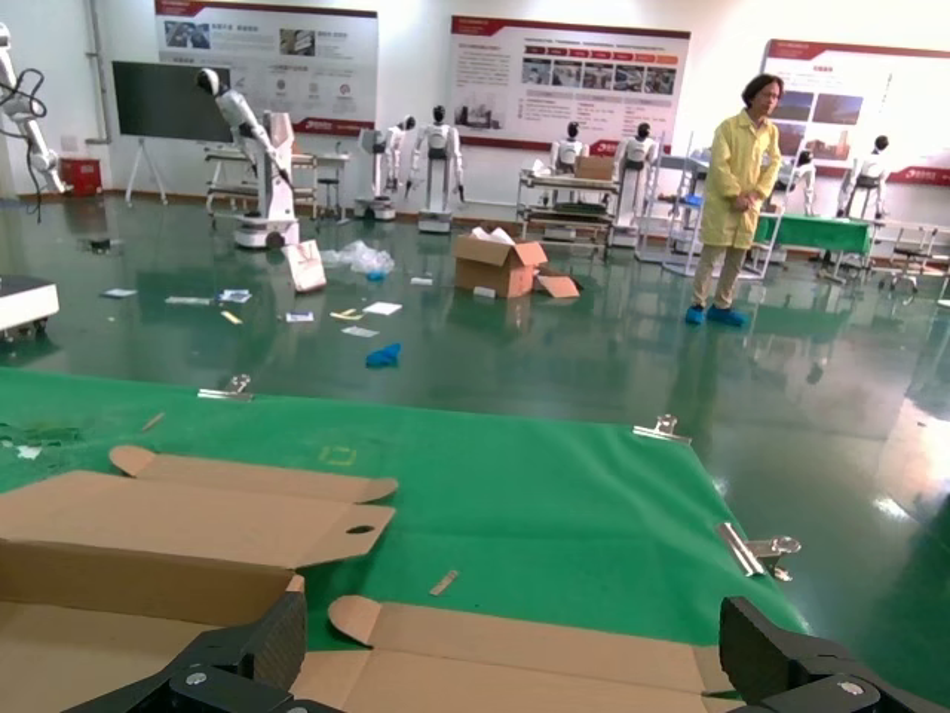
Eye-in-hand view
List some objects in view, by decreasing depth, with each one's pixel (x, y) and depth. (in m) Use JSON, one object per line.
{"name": "humanoid robot", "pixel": [377, 144], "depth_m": 6.352}
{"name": "humanoid robot", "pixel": [441, 140], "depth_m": 6.318}
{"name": "wall poster", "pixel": [316, 66], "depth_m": 6.261}
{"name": "humanoid robot", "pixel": [564, 153], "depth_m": 6.205}
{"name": "red box", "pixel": [82, 177], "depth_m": 6.204}
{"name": "brown cardboard box", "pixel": [591, 168], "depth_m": 6.157}
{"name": "black display screen", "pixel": [153, 100], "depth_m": 6.137}
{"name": "wall poster", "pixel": [515, 83], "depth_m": 6.120}
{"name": "humanoid robot", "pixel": [636, 153], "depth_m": 6.001}
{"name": "humanoid robot", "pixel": [805, 171], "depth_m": 5.650}
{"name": "wall poster", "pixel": [839, 98], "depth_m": 5.495}
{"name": "humanoid robot", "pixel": [870, 173], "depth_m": 5.474}
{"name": "humanoid robot", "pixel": [267, 147], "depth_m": 5.093}
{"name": "clear plastic bag", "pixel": [358, 256], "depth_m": 4.972}
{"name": "brown cardboard box", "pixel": [508, 271], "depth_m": 4.253}
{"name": "humanoid robot", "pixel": [25, 303], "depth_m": 2.826}
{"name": "brown cardboard box", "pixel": [104, 580], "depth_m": 0.423}
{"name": "brown cardboard box", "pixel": [419, 660], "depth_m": 0.409}

